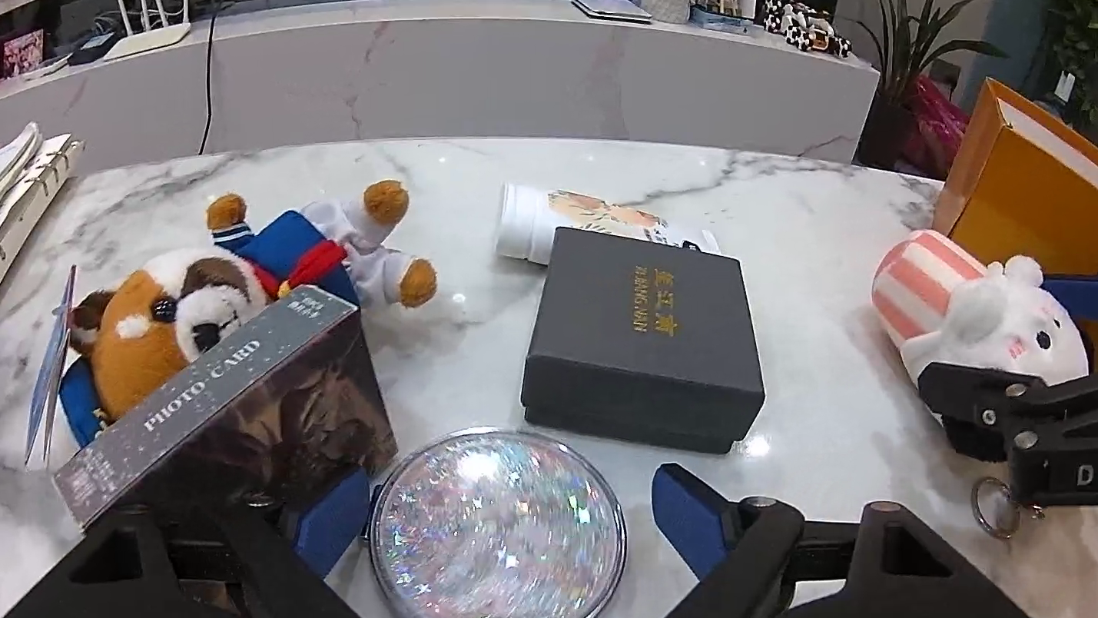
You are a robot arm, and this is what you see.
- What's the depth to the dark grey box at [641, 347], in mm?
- 175 mm
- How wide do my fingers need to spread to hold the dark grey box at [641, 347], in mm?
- 73 mm
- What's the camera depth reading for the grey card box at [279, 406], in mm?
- 123 mm
